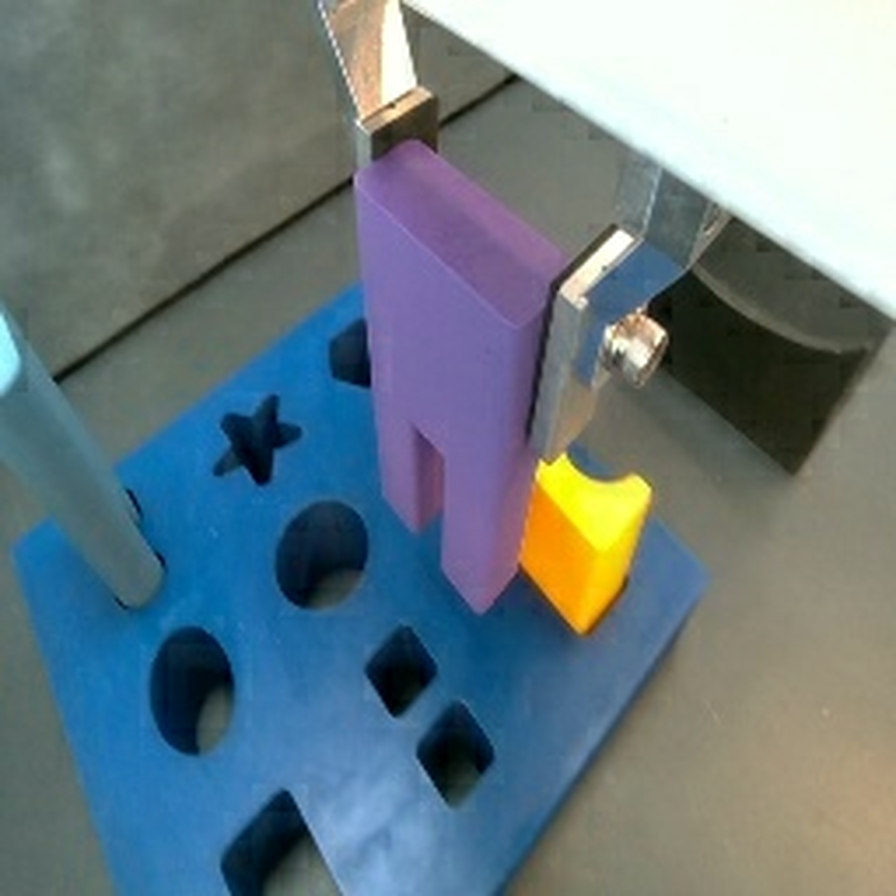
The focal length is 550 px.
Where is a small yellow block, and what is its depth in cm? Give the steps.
Location: (582, 537)
Edge pixels: (558, 611), (596, 480)
Span in pixels = √((596 - 558)² + (611 - 480)²) = 136 px
True span ≈ 5.0 cm
Distance from the camera = focal length · true span / span in pixels = 550 · 5.0 / 136 = 20.2 cm
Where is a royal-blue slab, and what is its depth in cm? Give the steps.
Location: (309, 722)
Edge pixels: (144, 514), (543, 829)
Span in pixels = √((543 - 144)² + (829 - 514)²) = 508 px
True span ≈ 20.6 cm
Distance from the camera = focal length · true span / span in pixels = 550 · 20.6 / 508 = 22.3 cm
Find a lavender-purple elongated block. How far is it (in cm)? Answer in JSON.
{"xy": [456, 285], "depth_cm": 12.1}
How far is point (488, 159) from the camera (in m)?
0.484
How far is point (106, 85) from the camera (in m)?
0.387
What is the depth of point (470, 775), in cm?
24.5
